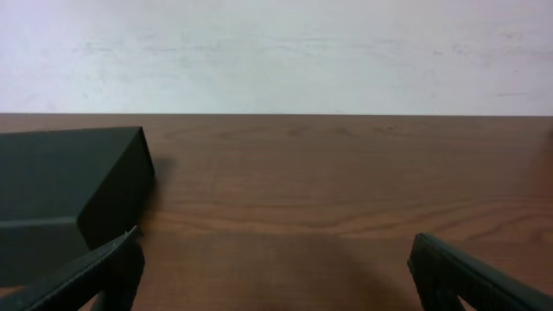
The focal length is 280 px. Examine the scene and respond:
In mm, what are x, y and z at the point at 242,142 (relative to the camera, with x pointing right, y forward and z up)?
(-57, 511, 22)

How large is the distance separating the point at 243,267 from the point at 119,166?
177 millimetres

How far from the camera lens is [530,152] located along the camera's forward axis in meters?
0.465

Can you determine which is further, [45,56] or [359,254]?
[45,56]

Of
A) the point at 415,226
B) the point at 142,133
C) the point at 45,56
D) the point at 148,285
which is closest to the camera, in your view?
the point at 148,285

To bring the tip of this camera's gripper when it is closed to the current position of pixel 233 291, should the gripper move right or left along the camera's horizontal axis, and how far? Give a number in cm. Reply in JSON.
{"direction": "left", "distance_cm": 3.8}

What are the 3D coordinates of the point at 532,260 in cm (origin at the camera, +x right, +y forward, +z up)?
(26.6, 28.6, -10.9)

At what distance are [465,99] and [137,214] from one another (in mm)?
643

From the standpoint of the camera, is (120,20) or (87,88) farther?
(87,88)

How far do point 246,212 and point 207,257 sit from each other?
0.251 feet

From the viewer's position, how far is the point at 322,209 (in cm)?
35.6

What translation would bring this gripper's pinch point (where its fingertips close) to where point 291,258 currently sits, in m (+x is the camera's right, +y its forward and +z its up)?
(0.019, 0.198, -0.075)

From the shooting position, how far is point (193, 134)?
542 millimetres

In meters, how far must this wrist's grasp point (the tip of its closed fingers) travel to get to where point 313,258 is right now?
0.215

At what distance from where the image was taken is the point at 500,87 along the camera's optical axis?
563 millimetres

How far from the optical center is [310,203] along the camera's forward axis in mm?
366

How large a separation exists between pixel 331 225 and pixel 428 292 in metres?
0.253

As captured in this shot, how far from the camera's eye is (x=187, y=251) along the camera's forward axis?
303mm

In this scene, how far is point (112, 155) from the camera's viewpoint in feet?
1.041

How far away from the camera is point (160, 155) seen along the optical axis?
47.9cm

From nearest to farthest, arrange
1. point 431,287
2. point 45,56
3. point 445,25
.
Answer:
point 431,287 < point 445,25 < point 45,56

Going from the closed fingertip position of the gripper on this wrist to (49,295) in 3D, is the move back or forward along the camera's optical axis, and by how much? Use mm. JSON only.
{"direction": "back", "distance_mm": 37}

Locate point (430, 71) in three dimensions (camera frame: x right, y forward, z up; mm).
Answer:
(311, 552, 164)

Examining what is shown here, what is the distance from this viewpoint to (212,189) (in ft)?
1.294

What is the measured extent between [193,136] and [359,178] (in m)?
0.312

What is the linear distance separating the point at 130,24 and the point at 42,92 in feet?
0.923
